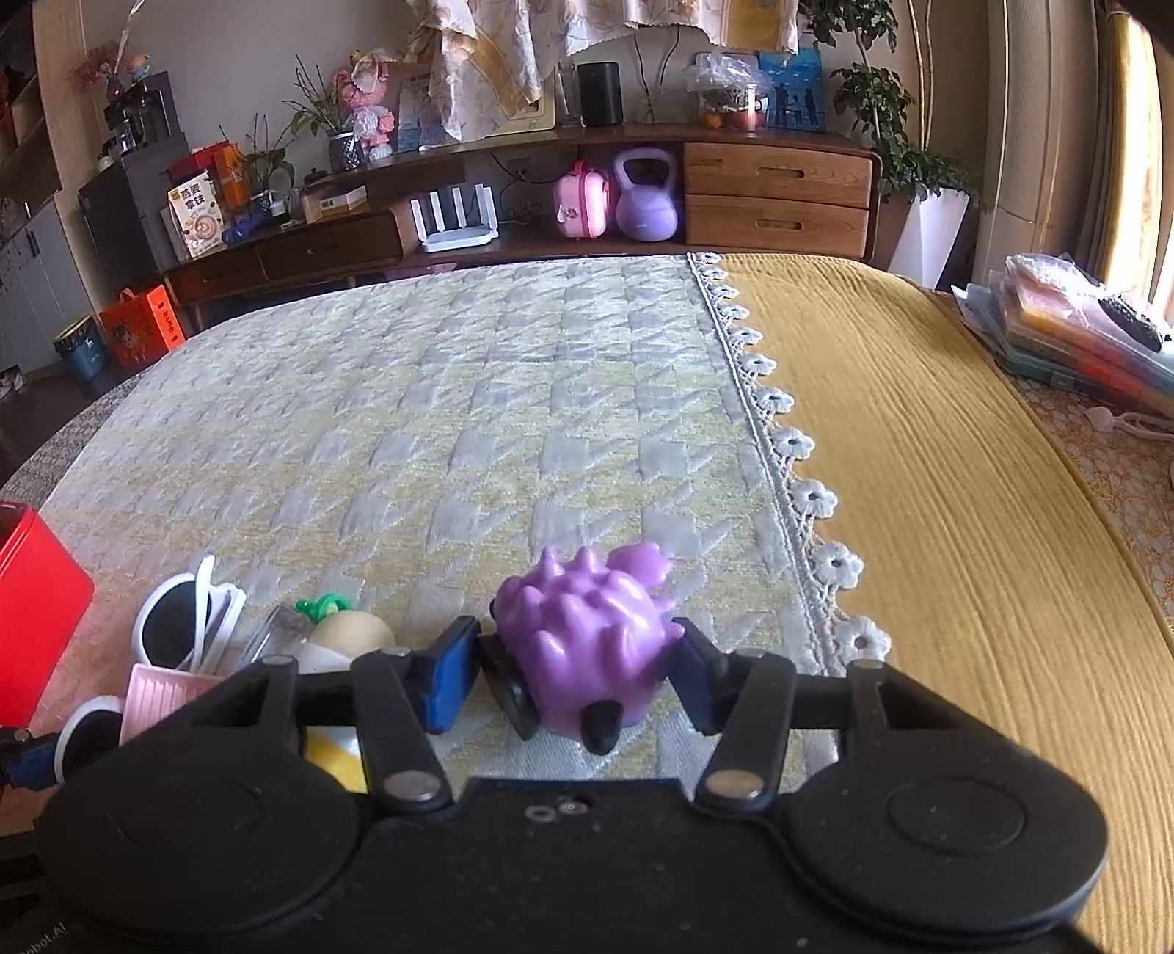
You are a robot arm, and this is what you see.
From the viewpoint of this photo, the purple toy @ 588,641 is 5 inches away.
